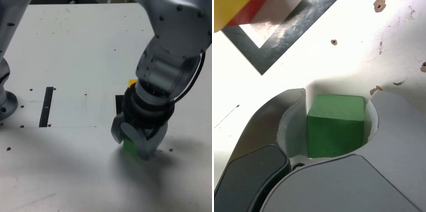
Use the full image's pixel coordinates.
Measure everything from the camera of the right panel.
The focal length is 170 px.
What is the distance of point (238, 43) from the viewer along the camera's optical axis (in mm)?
154

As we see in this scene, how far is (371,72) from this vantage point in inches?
5.64

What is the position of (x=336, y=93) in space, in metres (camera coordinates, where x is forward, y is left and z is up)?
(0.157, -0.014, 0.011)

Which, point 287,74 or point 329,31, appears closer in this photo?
point 329,31

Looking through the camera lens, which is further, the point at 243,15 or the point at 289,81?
the point at 289,81

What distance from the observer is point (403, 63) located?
0.445 ft

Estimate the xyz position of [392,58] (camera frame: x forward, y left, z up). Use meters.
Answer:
(0.135, -0.055, 0.036)

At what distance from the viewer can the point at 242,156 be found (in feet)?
0.23

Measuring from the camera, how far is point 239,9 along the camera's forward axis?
10.4 cm

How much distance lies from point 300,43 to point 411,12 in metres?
0.08

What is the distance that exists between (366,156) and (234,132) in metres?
0.19

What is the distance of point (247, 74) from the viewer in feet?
0.55

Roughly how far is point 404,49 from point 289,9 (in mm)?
92

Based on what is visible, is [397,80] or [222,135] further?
[222,135]

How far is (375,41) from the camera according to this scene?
0.13m

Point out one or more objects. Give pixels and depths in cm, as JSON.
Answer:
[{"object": "red cube", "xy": [251, 9], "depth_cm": 12.2}, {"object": "green cube", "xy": [335, 125], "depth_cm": 12.1}]

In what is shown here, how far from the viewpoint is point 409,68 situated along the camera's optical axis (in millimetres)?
136

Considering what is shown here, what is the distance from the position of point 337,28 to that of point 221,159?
237mm
